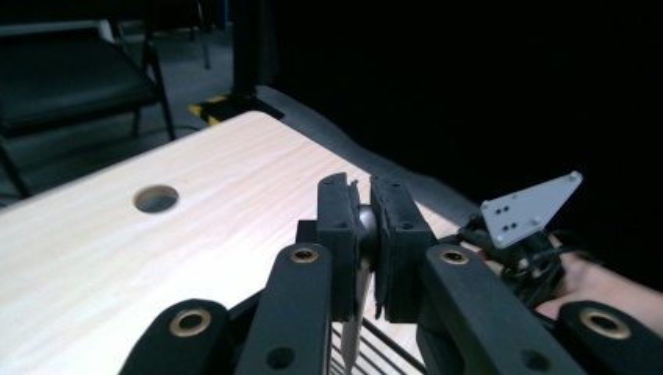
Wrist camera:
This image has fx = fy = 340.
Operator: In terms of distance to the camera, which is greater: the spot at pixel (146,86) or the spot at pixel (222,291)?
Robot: It would be the spot at pixel (146,86).
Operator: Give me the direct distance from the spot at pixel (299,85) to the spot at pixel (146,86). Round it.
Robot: Around 75 cm, point to point.
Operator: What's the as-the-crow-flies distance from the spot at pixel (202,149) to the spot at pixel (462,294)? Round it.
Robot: The distance is about 49 cm.
